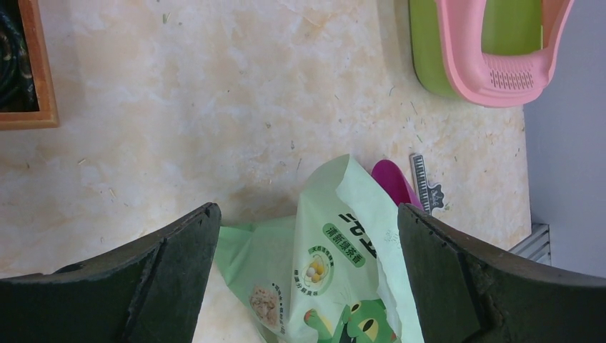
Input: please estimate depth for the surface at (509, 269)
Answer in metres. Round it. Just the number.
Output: 0.07
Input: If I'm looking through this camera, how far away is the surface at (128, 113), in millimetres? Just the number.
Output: 275
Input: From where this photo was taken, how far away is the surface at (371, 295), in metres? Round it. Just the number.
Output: 0.28
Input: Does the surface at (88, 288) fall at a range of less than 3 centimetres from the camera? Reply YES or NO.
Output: NO
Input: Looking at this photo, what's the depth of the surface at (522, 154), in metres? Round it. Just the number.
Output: 0.69
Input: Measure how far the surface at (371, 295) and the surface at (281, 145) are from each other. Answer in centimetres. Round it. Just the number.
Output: 19
